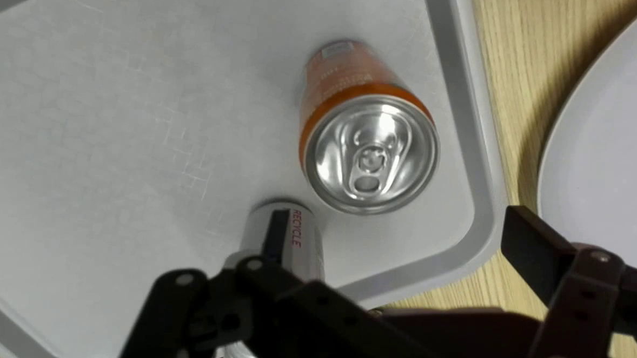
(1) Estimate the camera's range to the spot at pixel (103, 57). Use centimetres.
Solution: 23.0 cm
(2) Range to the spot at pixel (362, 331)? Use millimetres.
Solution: 79 mm
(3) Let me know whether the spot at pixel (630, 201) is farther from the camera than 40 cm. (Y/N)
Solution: N
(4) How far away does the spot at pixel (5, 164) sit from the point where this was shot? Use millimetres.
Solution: 258 mm
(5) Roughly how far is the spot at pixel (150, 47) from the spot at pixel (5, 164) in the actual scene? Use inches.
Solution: 5.1 in
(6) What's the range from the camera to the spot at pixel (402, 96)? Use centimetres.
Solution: 15.1 cm
